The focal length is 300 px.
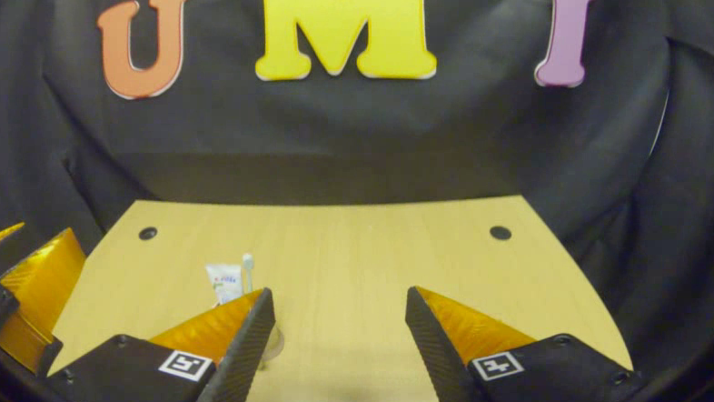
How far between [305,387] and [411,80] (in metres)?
0.605

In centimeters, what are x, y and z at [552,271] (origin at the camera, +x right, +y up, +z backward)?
(41.8, -17.3, -52.2)

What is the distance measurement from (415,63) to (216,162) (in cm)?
47.7

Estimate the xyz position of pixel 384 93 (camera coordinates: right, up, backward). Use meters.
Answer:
(0.054, 0.226, -0.522)

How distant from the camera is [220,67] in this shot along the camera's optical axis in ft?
1.571

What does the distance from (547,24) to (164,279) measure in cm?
98.4

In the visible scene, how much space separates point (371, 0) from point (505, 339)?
0.545 metres

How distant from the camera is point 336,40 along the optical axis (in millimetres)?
454

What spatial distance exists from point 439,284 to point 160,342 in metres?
0.499

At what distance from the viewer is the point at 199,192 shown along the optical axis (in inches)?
26.13

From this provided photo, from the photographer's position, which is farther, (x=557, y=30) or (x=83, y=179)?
(x=83, y=179)

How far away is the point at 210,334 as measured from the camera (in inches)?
4.01

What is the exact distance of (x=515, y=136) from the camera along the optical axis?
22.79 inches

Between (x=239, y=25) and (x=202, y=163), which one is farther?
(x=202, y=163)

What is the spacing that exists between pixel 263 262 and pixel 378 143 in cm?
35.5

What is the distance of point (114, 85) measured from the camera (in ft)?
1.552

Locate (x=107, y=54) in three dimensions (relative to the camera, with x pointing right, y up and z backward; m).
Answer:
(-0.558, 0.372, -0.414)

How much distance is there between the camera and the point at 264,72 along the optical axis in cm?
48.9

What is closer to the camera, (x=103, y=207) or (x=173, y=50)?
(x=173, y=50)

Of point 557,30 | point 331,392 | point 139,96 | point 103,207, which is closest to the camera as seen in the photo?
point 331,392

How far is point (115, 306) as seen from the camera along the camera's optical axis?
1.377 ft

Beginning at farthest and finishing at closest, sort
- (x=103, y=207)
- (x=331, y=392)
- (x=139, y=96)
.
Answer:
1. (x=103, y=207)
2. (x=139, y=96)
3. (x=331, y=392)

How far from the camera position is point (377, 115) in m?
0.549
